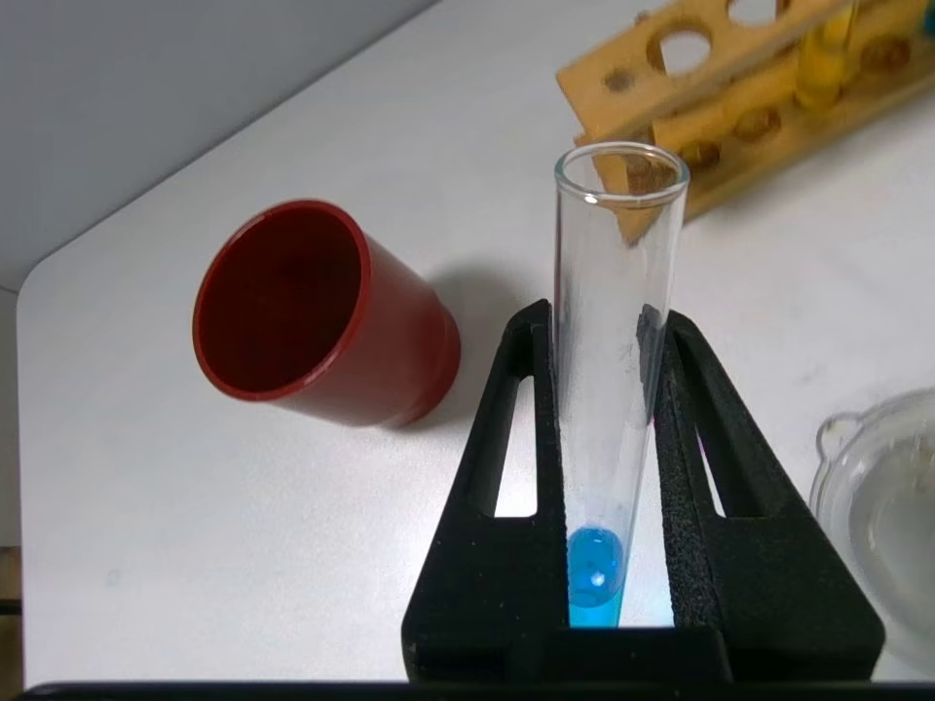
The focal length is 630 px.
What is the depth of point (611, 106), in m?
0.224
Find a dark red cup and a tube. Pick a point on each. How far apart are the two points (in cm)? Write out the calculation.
Dark red cup: at (281, 322), depth ≈ 28.7 cm
Tube: at (611, 415), depth ≈ 11.9 cm
Difference in the image plane ≈ 13.5 cm
Depth difference = 28.7 − 11.9 = 16.8 cm
Total distance = √(difference in the image plane² + depth difference²) = √(13.5² + 16.8²) = 21.6 cm
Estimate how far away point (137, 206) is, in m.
0.433
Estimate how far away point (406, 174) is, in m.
0.362
